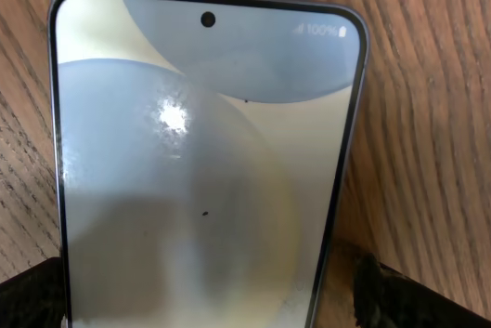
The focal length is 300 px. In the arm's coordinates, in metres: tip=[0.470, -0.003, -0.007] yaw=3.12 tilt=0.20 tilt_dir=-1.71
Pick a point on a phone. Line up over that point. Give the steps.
Phone: at (207, 88)
Where the gripper would land: (214, 274)
Gap right in the picture ≈ -0.002 m
Gap up in the picture ≈ 0.057 m
Picture right, in the arm's axes = (cos(yaw), sin(yaw)) = (cos(3.12), sin(3.12)) = (-1.000, 0.022)
Picture up, in the arm's axes = (-sin(yaw), cos(yaw)) = (-0.022, -1.000)
Move = gap right · picture right + gap up · picture up = -0.002 · (-1.000, 0.022) + 0.057 · (-0.022, -1.000) = (0.001, -0.057) m
New position = tip + move = (0.470, -0.003) + (0.001, -0.057) = (0.471, -0.060) m
Distance to move = √(0.001² + (-0.057)²) = 0.057 m
Lined up before moving (within 0.02 m)? 0.057 ≥ 0.02, so no
